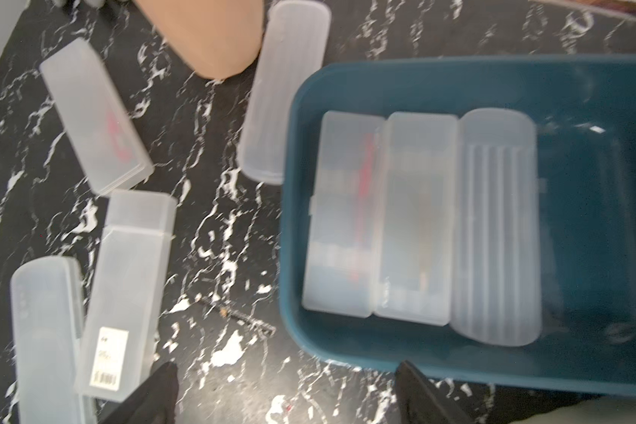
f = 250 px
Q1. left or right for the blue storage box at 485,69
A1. In this image, the blue storage box at 485,69 sits on the gripper's right.

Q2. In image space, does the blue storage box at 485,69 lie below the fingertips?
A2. No.

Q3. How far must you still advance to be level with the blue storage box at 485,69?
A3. The remaining forward travel before the fingers are even with the blue storage box at 485,69 is 20.5 centimetres.

